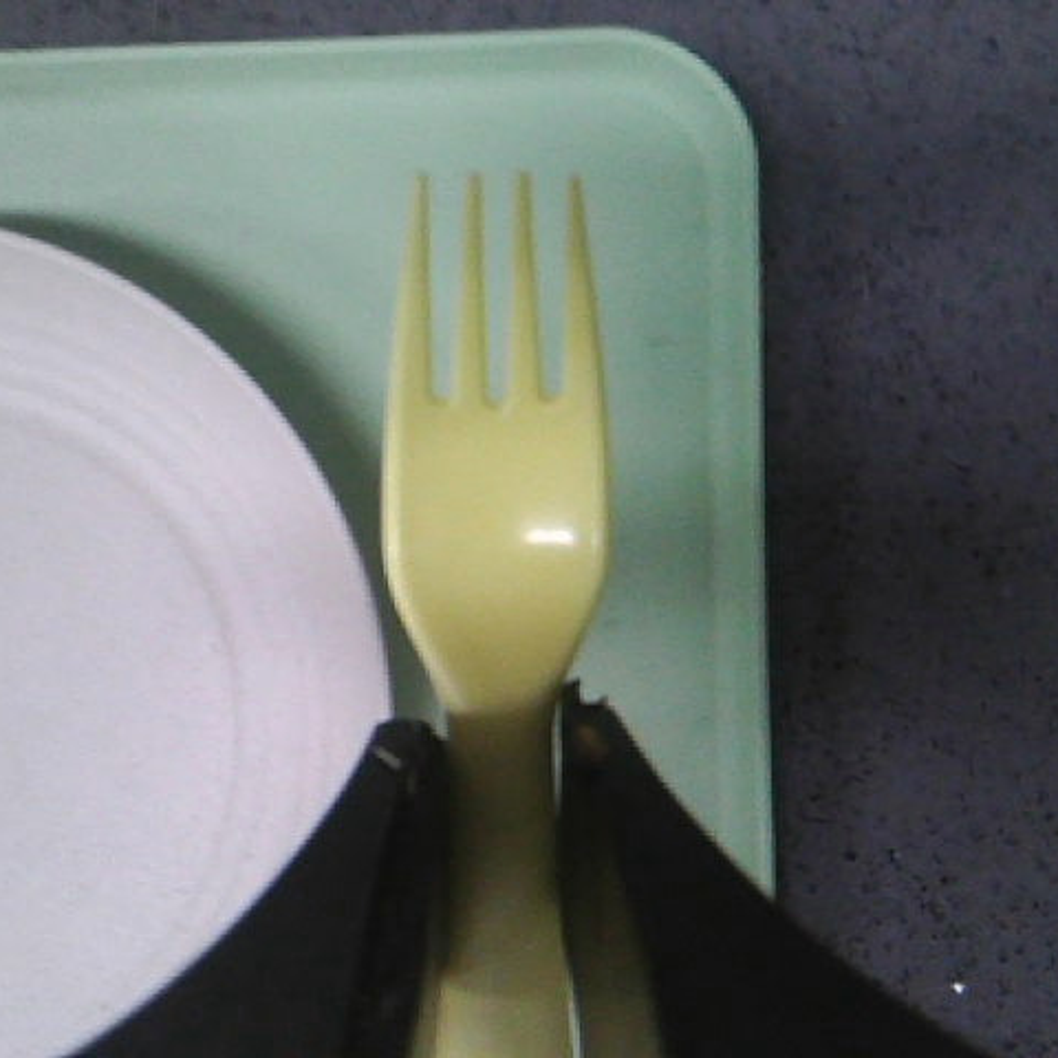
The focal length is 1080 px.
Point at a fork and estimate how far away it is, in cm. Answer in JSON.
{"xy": [492, 479], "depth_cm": 11.6}
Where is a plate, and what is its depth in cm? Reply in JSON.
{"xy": [84, 673], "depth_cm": 24.5}
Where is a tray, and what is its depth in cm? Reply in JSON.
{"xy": [232, 175], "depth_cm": 25.1}
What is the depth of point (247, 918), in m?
0.077
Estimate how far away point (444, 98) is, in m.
0.248
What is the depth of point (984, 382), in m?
0.243
